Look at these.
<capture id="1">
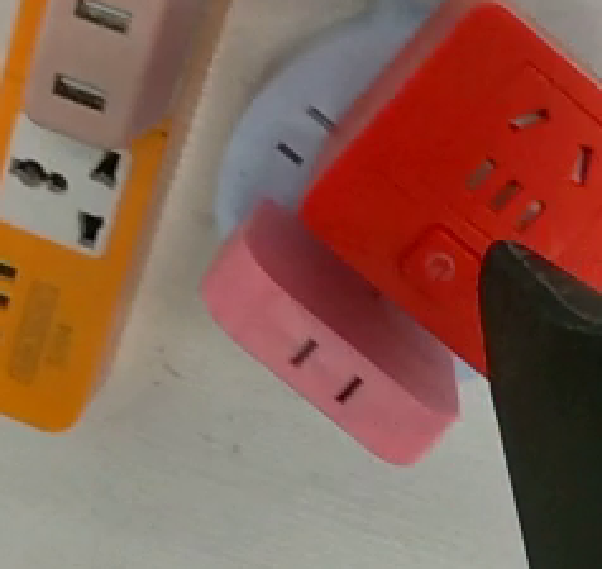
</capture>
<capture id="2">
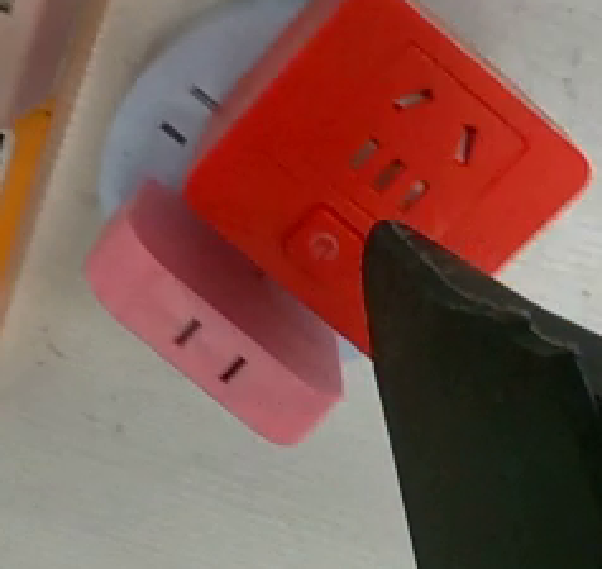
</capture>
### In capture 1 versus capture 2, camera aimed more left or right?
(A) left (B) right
(A)

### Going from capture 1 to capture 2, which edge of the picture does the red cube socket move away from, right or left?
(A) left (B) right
(B)

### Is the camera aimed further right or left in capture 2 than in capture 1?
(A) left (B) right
(B)

